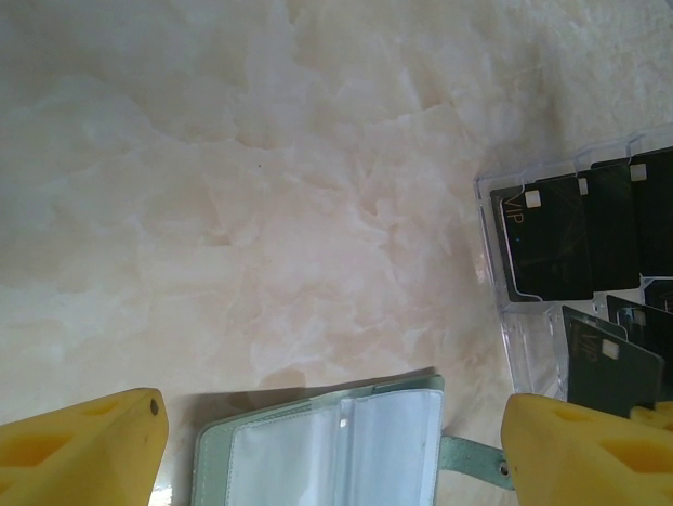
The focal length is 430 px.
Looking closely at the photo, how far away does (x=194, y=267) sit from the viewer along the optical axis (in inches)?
6.74

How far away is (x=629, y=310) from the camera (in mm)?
270

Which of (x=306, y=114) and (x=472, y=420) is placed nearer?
(x=306, y=114)

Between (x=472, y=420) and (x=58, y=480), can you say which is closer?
(x=58, y=480)

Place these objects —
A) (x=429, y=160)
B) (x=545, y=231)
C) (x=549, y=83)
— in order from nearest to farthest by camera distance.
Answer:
(x=429, y=160) → (x=545, y=231) → (x=549, y=83)

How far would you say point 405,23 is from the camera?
243 mm

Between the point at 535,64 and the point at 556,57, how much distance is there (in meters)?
0.039

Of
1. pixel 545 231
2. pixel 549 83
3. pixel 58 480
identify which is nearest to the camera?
pixel 58 480

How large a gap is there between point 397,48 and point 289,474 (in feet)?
0.759

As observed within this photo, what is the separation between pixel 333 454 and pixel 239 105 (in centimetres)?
17.5

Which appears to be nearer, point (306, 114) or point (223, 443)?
point (223, 443)

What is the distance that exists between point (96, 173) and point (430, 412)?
0.219 m

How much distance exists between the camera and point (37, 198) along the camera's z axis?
138 millimetres

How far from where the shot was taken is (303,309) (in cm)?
20.5

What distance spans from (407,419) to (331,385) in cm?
6.2

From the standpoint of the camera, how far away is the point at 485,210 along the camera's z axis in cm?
29.7

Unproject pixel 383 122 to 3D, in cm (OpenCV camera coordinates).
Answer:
(2.6, -7.1, 23.4)

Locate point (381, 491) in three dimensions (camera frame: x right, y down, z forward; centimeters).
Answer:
(2.6, 13.5, 23.9)

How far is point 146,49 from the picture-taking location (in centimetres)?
15.8

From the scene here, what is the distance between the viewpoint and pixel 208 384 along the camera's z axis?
0.176m

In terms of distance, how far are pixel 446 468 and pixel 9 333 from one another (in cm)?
25.3

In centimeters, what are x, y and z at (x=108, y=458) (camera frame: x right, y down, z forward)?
(-3.9, 3.5, 7.1)

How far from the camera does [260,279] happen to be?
0.623ft
